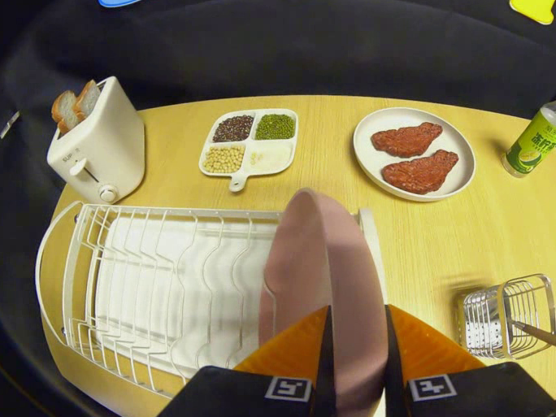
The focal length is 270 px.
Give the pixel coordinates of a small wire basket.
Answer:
(509, 311)

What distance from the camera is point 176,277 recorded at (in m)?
0.319

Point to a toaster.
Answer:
(98, 141)

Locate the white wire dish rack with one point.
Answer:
(159, 283)

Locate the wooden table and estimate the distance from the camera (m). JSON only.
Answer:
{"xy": [501, 242], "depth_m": 0.282}

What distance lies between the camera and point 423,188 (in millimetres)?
331

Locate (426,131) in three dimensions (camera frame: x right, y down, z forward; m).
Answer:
(0.244, -0.155, 0.384)

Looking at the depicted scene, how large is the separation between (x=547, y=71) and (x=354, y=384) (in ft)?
2.873

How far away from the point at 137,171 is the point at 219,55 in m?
0.313

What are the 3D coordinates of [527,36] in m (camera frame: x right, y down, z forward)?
(0.520, -0.481, 0.273)

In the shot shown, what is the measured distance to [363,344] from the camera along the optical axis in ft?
0.280

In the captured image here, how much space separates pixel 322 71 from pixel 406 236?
17.02 inches

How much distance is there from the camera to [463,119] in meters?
0.420

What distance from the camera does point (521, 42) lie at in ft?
0.970

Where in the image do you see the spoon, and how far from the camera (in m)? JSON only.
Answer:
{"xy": [553, 340], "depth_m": 0.113}

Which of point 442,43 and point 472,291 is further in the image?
point 442,43

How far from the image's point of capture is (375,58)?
44.8 cm

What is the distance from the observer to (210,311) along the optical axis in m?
0.291

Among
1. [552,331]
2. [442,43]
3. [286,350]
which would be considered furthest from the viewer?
[442,43]

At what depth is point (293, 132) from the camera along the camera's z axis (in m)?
0.423

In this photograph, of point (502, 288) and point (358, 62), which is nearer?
point (502, 288)

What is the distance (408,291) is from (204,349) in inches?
10.27

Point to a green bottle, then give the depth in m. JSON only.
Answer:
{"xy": [540, 135], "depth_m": 0.242}
